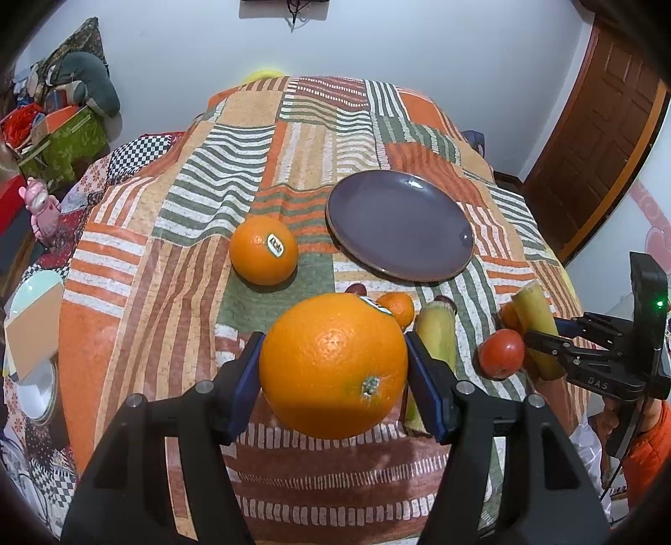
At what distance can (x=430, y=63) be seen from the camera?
1007 millimetres

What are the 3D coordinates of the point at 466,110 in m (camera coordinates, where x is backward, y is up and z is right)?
(-1.268, 1.033, 0.842)

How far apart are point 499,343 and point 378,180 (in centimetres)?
26.6

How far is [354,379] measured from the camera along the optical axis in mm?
80

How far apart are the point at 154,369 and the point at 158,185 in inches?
8.58

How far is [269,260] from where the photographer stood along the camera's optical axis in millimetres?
213

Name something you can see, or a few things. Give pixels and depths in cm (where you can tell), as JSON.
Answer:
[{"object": "table", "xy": [139, 294], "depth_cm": 20.7}, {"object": "wooden door", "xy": [600, 138]}, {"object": "purple plate", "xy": [399, 227], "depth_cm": 31.1}]

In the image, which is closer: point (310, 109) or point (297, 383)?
point (297, 383)

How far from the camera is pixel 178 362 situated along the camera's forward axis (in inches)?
6.75

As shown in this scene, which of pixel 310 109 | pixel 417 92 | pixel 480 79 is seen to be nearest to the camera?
pixel 310 109

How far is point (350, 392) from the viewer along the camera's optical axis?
7.9cm

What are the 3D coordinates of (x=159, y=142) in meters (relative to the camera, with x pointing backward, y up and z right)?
(-0.583, 0.397, -0.547)

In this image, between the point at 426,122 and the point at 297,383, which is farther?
the point at 426,122

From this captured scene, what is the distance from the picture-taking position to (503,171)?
1743mm

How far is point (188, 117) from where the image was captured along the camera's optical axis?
3.391ft

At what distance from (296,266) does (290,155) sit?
0.208 m

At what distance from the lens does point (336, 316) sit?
87 millimetres

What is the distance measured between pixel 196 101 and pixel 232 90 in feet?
2.745
